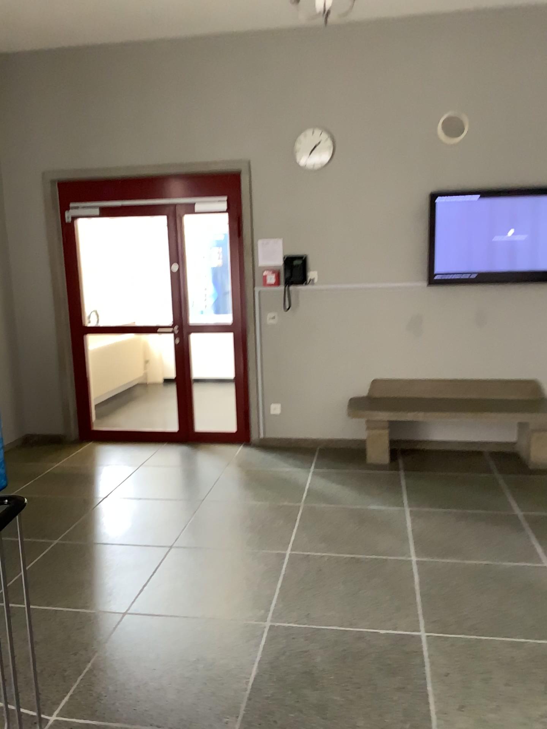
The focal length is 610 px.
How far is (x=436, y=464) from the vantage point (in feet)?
15.5

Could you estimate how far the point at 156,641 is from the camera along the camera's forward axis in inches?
104

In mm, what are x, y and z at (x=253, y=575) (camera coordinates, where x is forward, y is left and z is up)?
(3170, 98, -1143)

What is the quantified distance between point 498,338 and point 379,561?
8.15 feet

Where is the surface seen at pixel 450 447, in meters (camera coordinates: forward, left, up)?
(4.95, -1.45, -0.74)

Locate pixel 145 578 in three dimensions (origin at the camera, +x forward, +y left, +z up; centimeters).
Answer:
(317, 66, -116)

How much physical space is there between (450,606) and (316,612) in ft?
2.05

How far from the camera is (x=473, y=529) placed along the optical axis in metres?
3.61

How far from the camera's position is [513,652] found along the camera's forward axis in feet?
8.18

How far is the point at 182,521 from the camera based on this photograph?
3.87m

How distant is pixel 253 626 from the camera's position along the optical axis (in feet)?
8.92

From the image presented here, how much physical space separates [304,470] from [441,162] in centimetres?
272

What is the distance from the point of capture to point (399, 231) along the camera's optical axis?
499cm

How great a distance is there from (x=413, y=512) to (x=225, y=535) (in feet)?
3.98

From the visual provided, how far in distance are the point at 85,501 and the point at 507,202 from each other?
12.7ft

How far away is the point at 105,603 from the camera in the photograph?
295cm

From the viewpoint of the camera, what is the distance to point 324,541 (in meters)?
3.54

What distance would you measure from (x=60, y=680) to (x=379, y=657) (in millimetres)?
1282
